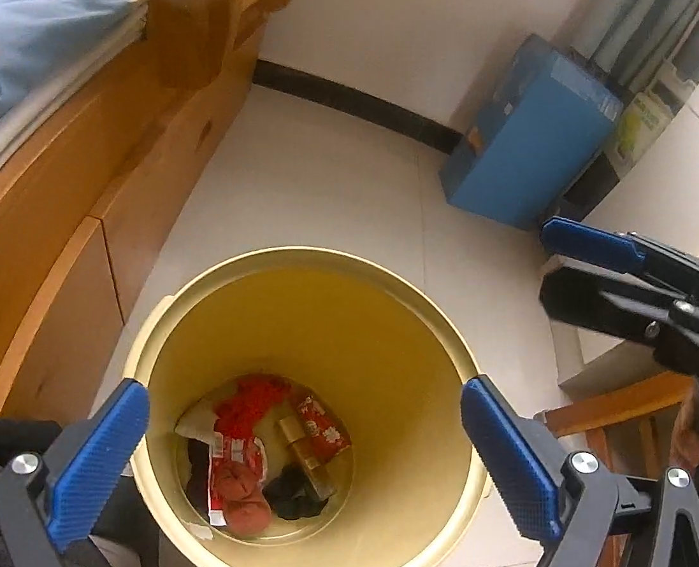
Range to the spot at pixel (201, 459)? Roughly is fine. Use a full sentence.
From the viewpoint of this photo, the spot at pixel (201, 459) is 16 in away.
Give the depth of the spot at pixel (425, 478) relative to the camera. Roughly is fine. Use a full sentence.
The spot at pixel (425, 478) appears at a camera distance of 13 in.
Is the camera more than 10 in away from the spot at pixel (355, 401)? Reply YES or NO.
YES
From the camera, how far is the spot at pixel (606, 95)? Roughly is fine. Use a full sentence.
The range from the camera to the spot at pixel (606, 95) is 25 in.
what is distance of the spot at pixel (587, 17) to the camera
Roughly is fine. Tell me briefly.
The spot at pixel (587, 17) sits 25 in from the camera.
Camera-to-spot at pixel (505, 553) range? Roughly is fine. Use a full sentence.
In camera coordinates, the spot at pixel (505, 553) has a depth of 20 in.
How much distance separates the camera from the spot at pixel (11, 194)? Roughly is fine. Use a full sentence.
The scene depth at the spot at pixel (11, 194) is 7 in.
